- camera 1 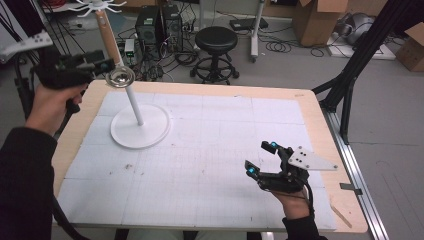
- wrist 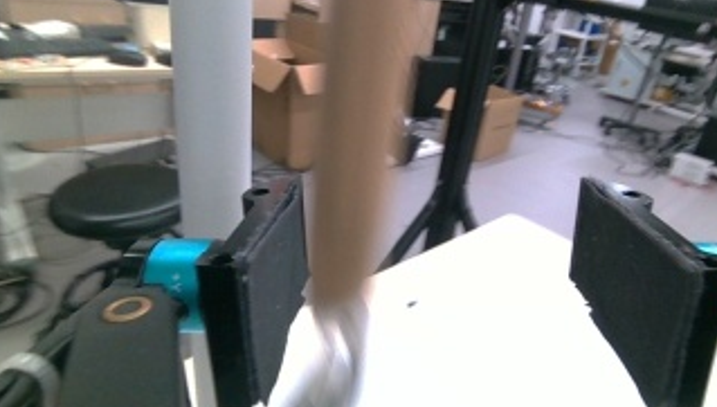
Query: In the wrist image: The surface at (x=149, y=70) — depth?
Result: about 1.40 m
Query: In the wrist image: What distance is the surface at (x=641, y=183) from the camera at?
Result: about 2.80 m
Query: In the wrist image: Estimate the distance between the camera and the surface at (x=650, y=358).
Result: about 0.07 m
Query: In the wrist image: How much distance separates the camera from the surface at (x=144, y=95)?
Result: about 1.83 m
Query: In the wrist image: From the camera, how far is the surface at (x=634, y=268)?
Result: about 0.08 m
